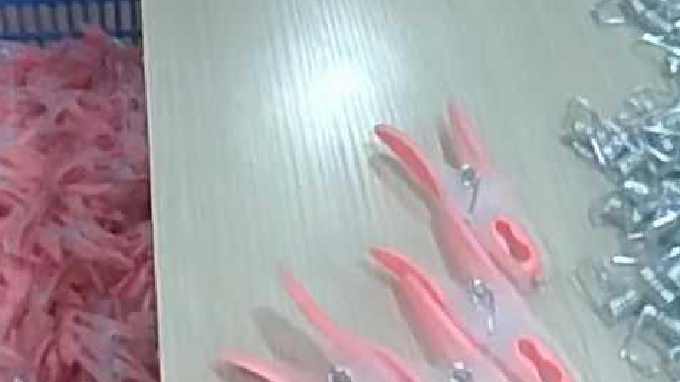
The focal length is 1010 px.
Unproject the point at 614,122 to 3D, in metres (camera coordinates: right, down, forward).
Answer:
(0.107, -0.027, 0.391)

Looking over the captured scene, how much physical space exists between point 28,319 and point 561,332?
56.5cm

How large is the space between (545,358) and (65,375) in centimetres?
54.3

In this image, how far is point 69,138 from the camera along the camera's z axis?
95.4 centimetres

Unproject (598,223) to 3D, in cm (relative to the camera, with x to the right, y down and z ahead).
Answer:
(9.3, 1.1, 36.6)

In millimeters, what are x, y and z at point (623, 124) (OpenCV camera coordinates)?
(110, -26, 391)

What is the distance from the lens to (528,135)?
0.392 metres

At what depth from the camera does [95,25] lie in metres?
1.137

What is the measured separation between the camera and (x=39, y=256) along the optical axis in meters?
0.809

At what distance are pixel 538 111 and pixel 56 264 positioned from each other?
0.518 m

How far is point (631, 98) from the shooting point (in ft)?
1.322

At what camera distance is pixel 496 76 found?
0.409 metres

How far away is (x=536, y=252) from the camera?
0.351 metres

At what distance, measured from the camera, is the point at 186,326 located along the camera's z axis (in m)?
0.332

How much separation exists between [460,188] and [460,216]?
0.011 metres

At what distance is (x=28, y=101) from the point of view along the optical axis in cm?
99.2

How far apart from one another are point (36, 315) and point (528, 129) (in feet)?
1.720

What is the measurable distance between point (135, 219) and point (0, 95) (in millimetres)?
235
